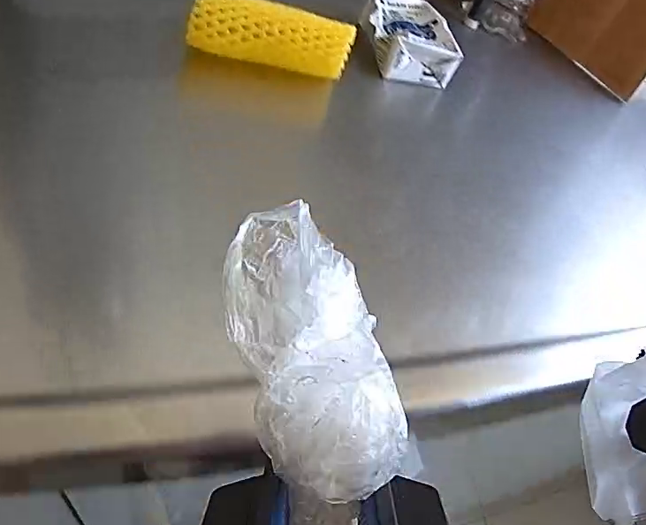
How far is the spot at pixel (173, 67) from me, looking through this camera (inches)? No need to be exact.
=> 11
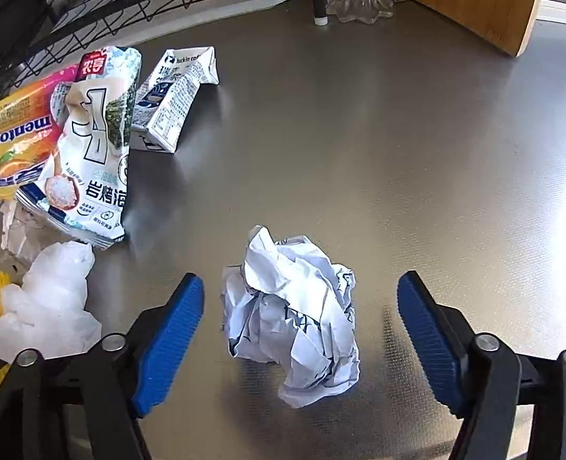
How far is the spot at pixel (542, 58) from me, looking through this camera (inches)? No need to be exact.
=> 8
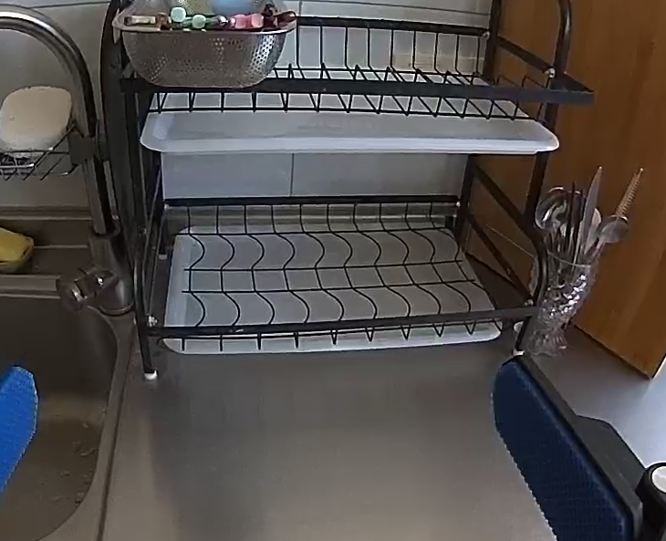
How far is the spot at pixel (548, 296) from me, looking through this camera (inches)? No need to be exact.
=> 23
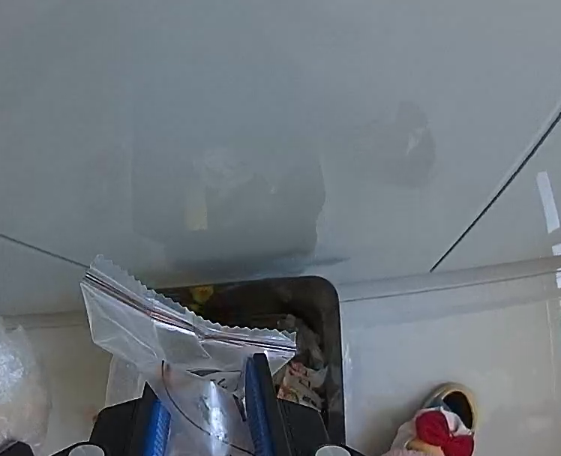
How far is the spot at pixel (351, 262) from me, looking through this camera (inches)? No need to be exact.
=> 21
